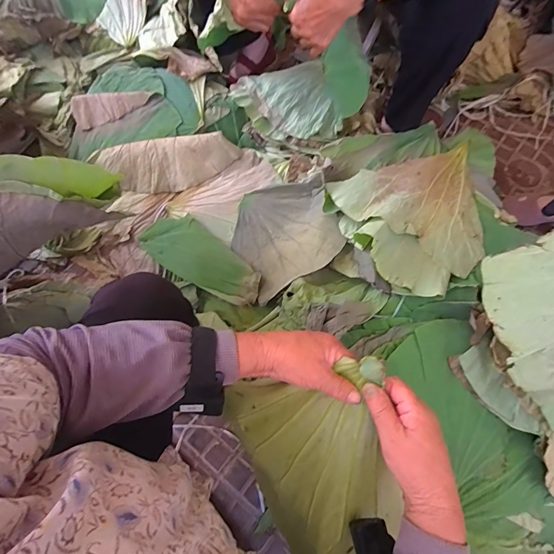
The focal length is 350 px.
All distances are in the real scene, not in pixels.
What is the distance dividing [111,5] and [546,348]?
1388mm

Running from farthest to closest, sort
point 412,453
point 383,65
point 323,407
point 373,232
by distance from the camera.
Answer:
point 383,65 → point 373,232 → point 323,407 → point 412,453

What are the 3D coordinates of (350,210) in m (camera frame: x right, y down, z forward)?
(0.138, -0.125, 0.653)

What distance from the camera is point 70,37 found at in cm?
101.8

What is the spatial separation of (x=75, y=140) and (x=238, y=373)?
0.90m

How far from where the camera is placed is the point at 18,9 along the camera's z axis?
0.95 metres

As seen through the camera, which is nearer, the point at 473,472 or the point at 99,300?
the point at 99,300

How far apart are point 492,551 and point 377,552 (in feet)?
1.55

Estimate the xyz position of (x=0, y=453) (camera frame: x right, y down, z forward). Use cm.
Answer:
(-16.4, 10.5, 20.8)

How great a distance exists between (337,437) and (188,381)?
16.0cm

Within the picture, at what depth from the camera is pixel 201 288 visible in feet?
2.45

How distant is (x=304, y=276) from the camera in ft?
2.24

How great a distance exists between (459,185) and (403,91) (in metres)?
0.24

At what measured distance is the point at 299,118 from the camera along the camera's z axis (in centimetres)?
84.6

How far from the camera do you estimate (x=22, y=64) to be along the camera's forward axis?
0.95 m

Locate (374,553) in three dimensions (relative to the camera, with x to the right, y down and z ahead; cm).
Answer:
(8.9, 25.2, 31.8)

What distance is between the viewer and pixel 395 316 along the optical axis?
649 mm

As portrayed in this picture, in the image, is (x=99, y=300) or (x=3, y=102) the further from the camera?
(x=3, y=102)

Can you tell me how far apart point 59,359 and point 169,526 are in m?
0.16

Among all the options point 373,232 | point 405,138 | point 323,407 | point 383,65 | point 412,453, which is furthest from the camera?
point 383,65

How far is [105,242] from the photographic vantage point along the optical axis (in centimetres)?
86.3

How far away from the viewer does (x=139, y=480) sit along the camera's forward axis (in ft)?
0.85

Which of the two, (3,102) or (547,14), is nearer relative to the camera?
(3,102)
